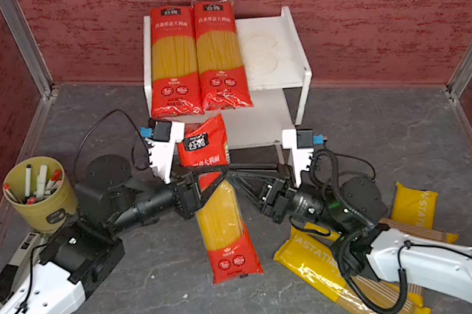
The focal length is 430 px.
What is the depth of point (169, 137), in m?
0.621
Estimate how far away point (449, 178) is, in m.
1.045
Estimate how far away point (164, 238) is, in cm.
93.9
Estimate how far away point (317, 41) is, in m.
1.135
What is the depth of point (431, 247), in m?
0.561
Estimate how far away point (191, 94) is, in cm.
72.5
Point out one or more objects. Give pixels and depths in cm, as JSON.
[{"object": "yellow pen holder cup", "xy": [28, 182], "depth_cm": 89.7}]
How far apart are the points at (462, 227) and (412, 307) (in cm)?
25.4
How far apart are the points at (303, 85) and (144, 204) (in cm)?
35.7
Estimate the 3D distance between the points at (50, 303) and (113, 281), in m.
0.411
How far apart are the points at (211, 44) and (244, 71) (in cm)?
8.2
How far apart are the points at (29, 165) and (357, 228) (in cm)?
65.8
